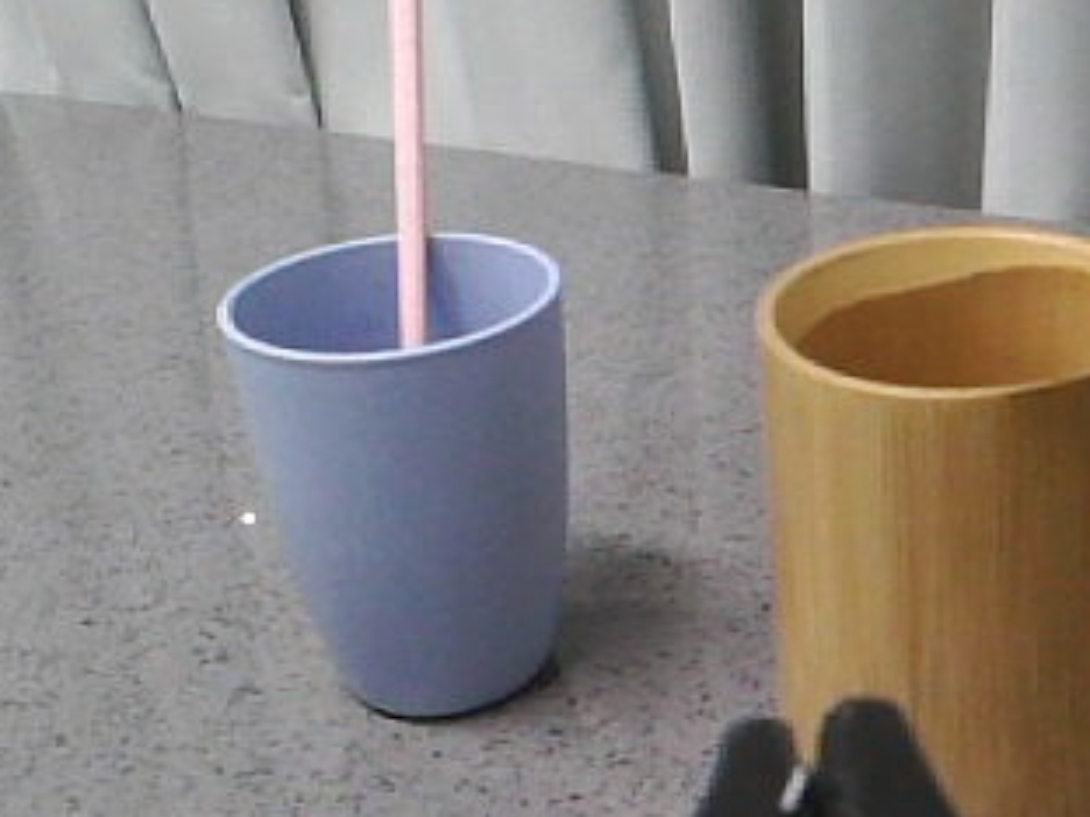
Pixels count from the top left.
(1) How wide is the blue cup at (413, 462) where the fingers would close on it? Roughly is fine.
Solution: 7 cm.
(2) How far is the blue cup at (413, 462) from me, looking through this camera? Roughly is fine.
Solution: 38 cm.
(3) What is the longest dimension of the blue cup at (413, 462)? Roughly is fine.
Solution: 12 cm.
